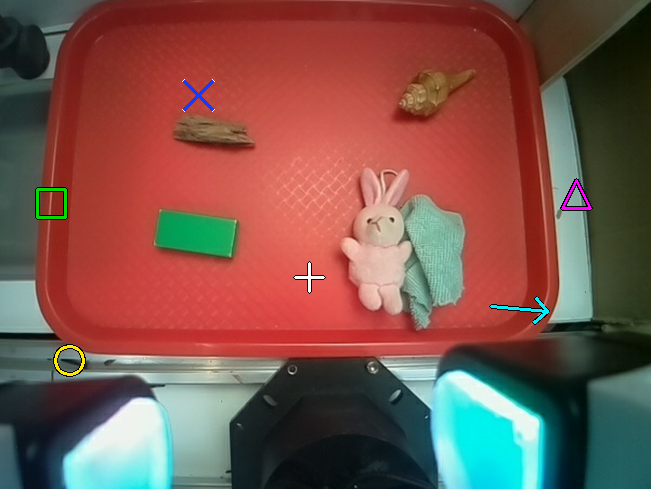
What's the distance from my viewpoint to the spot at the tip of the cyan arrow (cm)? 27.9
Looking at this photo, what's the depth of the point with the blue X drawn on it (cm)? 29.3
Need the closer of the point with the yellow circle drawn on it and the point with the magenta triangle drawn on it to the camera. point with the yellow circle drawn on it
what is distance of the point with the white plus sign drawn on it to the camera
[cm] 28.1
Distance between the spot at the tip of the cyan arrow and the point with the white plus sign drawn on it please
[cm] 18.8
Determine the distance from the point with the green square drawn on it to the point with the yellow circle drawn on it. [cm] 12.7
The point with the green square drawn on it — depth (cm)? 25.7
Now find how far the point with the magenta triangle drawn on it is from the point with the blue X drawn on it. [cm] 34.5
